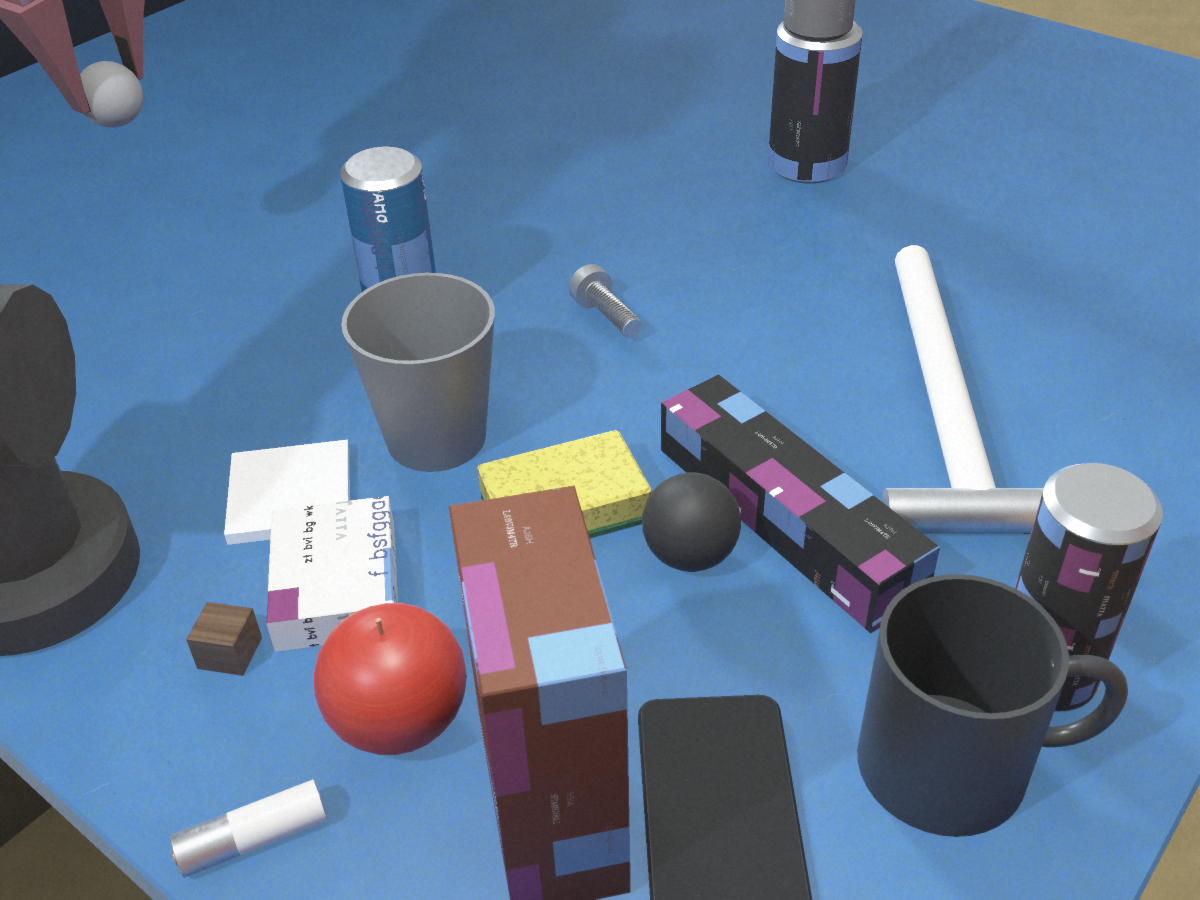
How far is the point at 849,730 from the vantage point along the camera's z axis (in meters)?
0.662

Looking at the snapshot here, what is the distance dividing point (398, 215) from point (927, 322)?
1.191 feet

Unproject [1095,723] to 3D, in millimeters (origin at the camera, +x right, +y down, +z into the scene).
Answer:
(238, 131, 616)

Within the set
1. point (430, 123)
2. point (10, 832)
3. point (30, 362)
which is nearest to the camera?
point (30, 362)

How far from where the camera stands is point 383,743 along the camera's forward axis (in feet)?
2.047

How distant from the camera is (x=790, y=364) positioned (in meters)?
0.886

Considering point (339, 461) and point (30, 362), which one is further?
point (339, 461)

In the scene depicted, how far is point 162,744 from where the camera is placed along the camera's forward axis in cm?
66.6

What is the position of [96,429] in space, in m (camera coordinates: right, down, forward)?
(-0.334, -0.014, 0.853)

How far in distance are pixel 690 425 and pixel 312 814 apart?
31.5cm

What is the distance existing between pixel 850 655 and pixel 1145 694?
15.3 cm

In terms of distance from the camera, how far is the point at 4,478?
2.185 feet

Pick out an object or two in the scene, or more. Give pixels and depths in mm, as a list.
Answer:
- can (1089, 559): 588 mm
- ball (691, 522): 708 mm

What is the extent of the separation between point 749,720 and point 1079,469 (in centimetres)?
20.5

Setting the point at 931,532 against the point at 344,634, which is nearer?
the point at 344,634

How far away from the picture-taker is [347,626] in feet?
2.088

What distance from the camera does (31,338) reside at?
64.5 centimetres

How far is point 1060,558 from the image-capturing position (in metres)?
0.597
